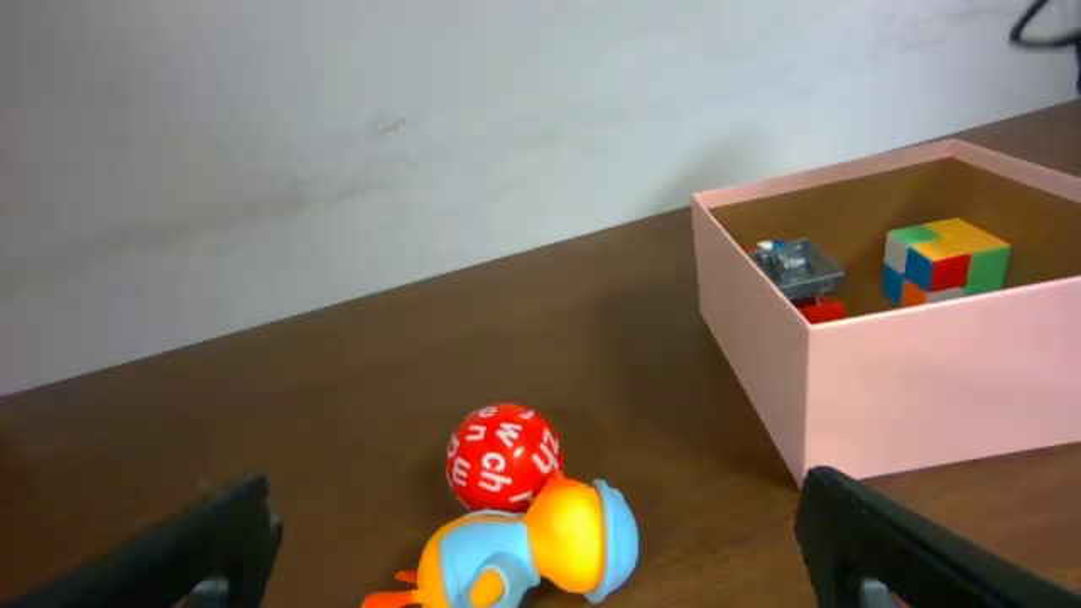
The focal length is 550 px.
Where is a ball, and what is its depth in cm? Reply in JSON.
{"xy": [504, 456], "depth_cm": 28.7}
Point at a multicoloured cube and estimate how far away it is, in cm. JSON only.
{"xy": [948, 260], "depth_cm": 34.2}
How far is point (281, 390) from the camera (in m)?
0.495
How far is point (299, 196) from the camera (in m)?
0.576
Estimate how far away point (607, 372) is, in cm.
41.0
